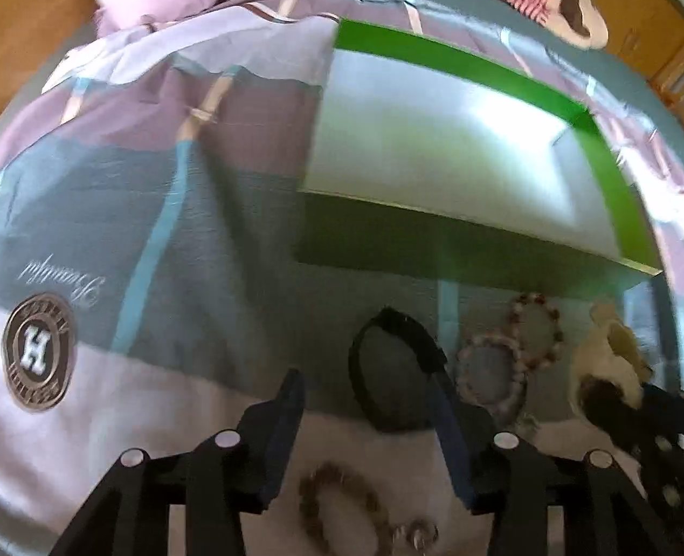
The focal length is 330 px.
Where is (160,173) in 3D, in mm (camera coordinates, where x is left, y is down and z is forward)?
(137, -79, 214)

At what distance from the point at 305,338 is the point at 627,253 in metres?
0.273

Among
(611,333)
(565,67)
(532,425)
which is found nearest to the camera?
(611,333)

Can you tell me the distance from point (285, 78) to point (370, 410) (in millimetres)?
293

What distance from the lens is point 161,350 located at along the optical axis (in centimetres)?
16.8

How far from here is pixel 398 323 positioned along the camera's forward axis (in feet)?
0.643

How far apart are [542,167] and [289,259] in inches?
10.85

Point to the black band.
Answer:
(398, 366)

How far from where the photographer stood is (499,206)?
251mm

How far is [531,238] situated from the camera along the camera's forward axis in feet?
0.508

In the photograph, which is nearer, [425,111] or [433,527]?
[433,527]

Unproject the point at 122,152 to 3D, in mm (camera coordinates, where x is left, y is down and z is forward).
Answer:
(182, -105, 216)

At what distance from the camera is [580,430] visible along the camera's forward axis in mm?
185

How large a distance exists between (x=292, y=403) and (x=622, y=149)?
0.608 meters

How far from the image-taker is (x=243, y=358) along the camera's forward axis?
17.5cm

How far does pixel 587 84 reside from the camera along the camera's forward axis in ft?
1.424

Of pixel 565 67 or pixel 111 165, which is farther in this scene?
pixel 565 67

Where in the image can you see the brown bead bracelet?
[338, 522]

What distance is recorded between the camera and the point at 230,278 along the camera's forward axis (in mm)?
190
